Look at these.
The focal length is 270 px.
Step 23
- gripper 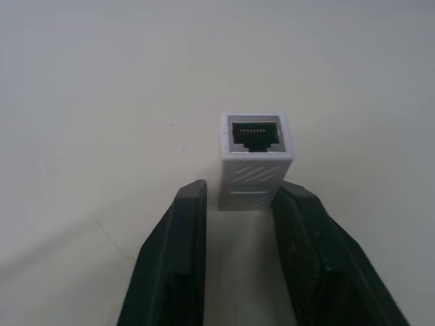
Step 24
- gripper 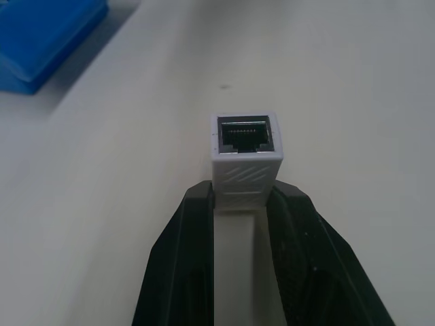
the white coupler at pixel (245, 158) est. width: 0.020 m
